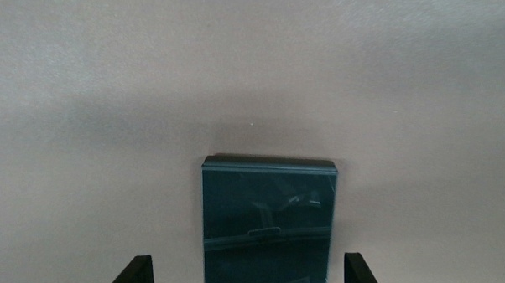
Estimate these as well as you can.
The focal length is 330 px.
- In camera terms, does the TCP go up or down to point at the black phone at column 268, row 228? Use a full sentence.
- To aim directly at the black phone at column 268, row 228, the end effector must shift, in its own camera frame, up.
- How far ahead, along the approach direction, is the black phone at column 268, row 228 from the gripper fingers? Use a full sentence.
- The forward offset of the black phone at column 268, row 228 from the gripper's fingertips along the approach axis is 0.013m.
- Is the black phone at column 268, row 228 sitting left or right of the fingertips? Use a full sentence.
- In this image, the black phone at column 268, row 228 sits on the gripper's right.
